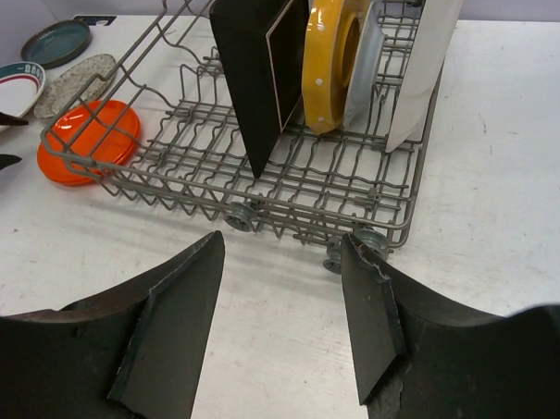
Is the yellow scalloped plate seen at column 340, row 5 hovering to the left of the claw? no
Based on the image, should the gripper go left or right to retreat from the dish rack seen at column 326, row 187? left
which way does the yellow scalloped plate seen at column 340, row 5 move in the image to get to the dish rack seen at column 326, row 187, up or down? down
